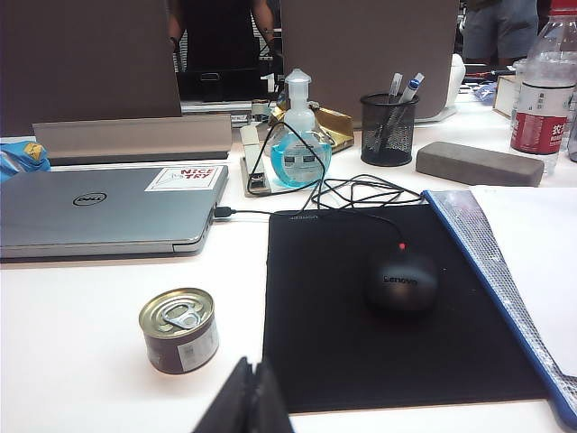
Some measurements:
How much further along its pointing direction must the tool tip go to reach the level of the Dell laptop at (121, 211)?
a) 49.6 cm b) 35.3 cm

b

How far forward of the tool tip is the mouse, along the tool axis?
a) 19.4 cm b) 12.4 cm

a

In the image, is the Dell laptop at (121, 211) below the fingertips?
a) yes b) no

b

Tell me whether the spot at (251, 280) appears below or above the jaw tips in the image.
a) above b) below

a

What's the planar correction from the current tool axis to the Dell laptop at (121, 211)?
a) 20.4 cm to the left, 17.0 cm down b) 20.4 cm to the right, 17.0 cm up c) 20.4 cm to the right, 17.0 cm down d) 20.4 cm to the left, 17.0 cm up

a

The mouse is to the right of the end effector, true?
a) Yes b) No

a

